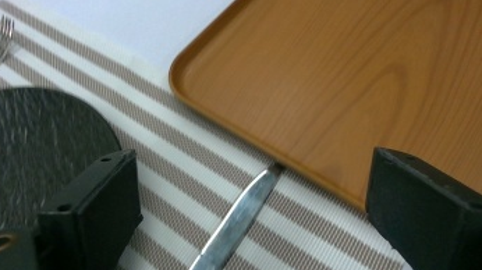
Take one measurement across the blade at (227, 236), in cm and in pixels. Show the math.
Actual size ≈ 1.6 cm
Edges: (216, 229), (238, 244)
Size in pixels = √((238 − 216)² + (244 − 229)²) = 27 px
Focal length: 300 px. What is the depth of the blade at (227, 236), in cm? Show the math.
Depth = focal length × actual size / size in pixels = 300 × 1.6 / 27 = 17.8 cm
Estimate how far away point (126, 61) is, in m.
0.27
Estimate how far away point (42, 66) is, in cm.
27.7
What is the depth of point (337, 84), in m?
0.22
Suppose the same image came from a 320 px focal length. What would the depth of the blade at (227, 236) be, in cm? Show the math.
Depth = focal length × actual size / size in pixels = 320 × 1.6 / 27 = 19.0 cm
